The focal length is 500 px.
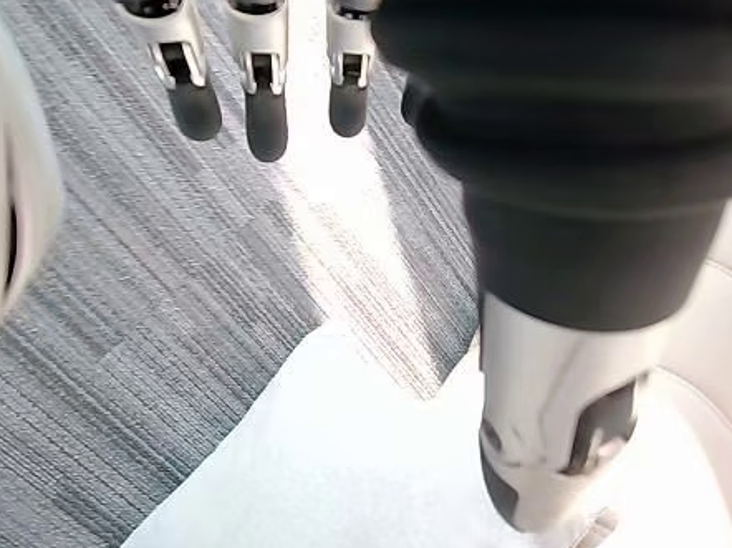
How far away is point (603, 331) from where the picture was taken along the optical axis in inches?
2.91

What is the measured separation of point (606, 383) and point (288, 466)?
48.4 cm

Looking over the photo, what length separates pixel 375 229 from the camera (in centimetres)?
75.1

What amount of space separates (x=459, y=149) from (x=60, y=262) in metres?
0.575

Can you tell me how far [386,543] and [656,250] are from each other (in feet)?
1.342

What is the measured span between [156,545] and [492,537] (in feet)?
1.134

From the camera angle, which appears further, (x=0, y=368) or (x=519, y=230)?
(x=0, y=368)

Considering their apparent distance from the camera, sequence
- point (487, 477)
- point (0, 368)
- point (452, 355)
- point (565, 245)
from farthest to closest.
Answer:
point (452, 355)
point (0, 368)
point (487, 477)
point (565, 245)

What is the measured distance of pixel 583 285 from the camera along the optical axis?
6.8cm

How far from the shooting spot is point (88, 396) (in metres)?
0.537

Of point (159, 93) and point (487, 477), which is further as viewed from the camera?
point (159, 93)

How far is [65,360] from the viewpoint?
1.727 feet

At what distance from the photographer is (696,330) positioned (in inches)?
24.04

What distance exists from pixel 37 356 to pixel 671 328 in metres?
0.718

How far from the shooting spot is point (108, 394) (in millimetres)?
547

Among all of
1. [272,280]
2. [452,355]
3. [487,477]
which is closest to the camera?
[487,477]

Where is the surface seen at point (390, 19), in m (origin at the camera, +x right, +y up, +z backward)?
(0.003, 0.030, -0.057)

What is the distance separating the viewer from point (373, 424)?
1.704 feet

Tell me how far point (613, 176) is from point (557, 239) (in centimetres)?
1.0

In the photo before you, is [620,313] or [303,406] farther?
[303,406]

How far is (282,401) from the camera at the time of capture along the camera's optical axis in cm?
60.9

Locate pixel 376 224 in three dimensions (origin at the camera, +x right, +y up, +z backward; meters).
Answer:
(0.015, 0.076, -0.753)

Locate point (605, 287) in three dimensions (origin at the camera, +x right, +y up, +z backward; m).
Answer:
(0.032, -0.002, -0.068)
